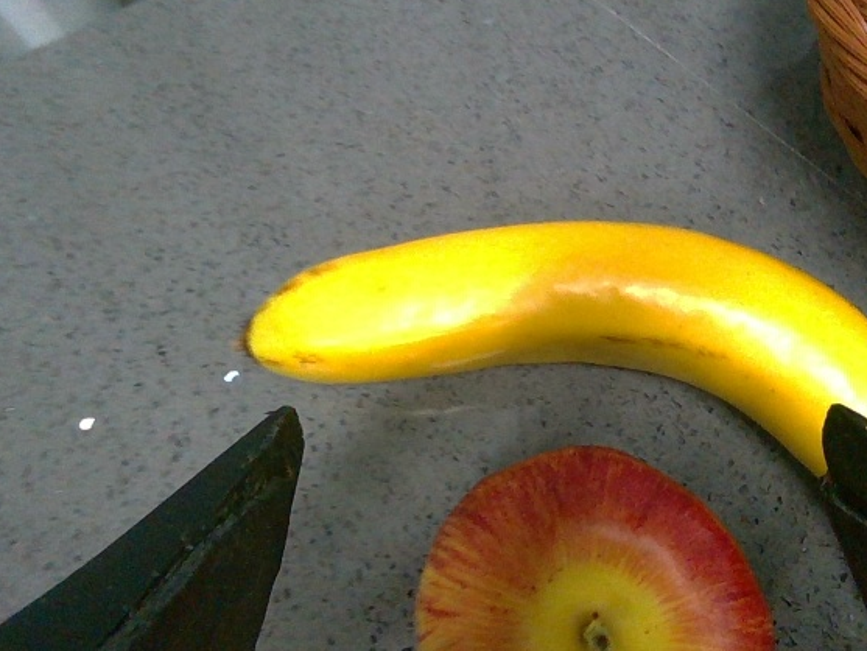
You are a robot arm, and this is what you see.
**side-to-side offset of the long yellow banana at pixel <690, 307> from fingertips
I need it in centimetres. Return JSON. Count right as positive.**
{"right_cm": 4}

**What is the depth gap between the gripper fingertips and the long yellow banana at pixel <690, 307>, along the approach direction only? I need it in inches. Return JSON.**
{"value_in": 2}

